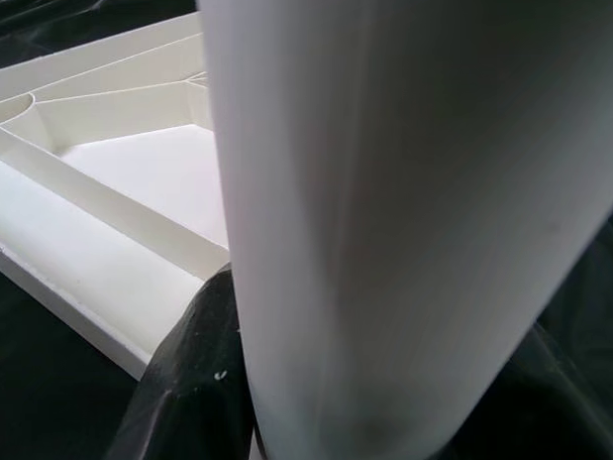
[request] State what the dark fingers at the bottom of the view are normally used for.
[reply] gripping and holding objects
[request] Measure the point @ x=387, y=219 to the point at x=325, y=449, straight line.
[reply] 1.4 in
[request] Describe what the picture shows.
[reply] A large, smooth, pale grey object fills the middle of the view close to the camera, with dark gripper fingers below it and a white piece with raised walls on a black surface behind it.
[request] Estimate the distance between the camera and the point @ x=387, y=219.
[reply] 2.0 in
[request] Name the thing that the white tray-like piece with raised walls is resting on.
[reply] a black surface
